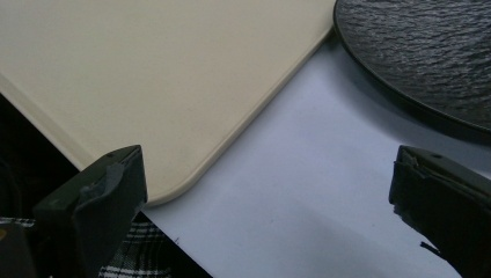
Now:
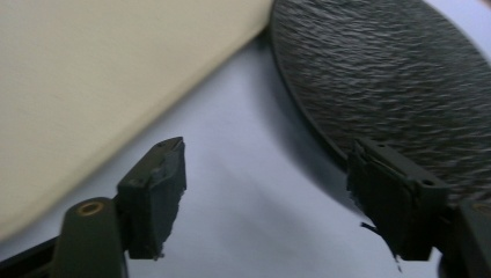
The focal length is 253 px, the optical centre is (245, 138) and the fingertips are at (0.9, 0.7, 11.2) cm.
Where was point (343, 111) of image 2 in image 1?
[426, 77]
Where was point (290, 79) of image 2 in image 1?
[363, 60]
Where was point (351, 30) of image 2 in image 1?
[419, 11]
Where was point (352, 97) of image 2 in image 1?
[434, 65]
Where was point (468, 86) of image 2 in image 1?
out of view
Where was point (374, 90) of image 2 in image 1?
[460, 55]
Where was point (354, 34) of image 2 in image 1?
[424, 13]
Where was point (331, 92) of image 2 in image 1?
[409, 65]
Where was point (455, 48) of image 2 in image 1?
out of view
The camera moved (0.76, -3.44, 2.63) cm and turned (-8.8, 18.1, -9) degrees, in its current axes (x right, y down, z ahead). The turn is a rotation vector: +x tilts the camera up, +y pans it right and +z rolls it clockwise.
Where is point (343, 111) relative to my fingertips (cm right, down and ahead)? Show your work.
In image 1: (426, 77)
Lens distortion: small
Corrected for the turn = (426, 77) rotated by (8.8, -18.1, 9) degrees = (338, 67)
Shift in y = 67 - 111 = -44 px
Pixels from centre = 67 - 138 = -71 px
Depth = (focal length * move down - pixels from centre * move ahead) / shift = (253 * (-3.44) - (-71) * 2.63) / (-44) = (-870.32 - (-186.73)) / (-44) = -683.59 / (-44) = 15.5 cm
Right of the camera = (x - centre x) * depth / focal length = (343 - 245) * 15.5 / 253 = 6.0 cm
Down from the camera = (y - centre y) * depth / focal length = (111 - 138) * 15.5 / 253 = -1.7 cm
Offset = (right, down, depth) - fingertips = (6.0, -1.7, 15.5) - (0.9, 0.7, 11.2) = (5.1, -2.4, 4.3) cm
Would closing now pinch that exact spot? no
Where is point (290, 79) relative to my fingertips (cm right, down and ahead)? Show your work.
In image 1: (363, 60)
Lens distortion: small
Corrected for the turn = (363, 60) rotated by (8.8, -18.1, 9) degrees = (292, 38)
Shift in y = 38 - 79 = -41 px
Pixels from centre = 38 - 138 = -100 px
Depth = (focal length * move down - pixels from centre * move ahead) / shift = (253 * (-3.44) - (-100) * 2.63) / (-41) = (-870.32 - (-263)) / (-41) = -607.32 / (-41) = 14.8 cm
Right of the camera = (x - centre x) * depth / focal length = (290 - 245) * 14.8 / 253 = 2.6 cm
Down from the camera = (y - centre y) * depth / focal length = (79 - 138) * 14.8 / 253 = -3.5 cm
Offset = (right, down, depth) - fingertips = (2.6, -3.5, 14.8) - (0.9, 0.7, 11.2) = (1.7, -4.2, 3.6) cm
Would closing now pinch that exact spot? no
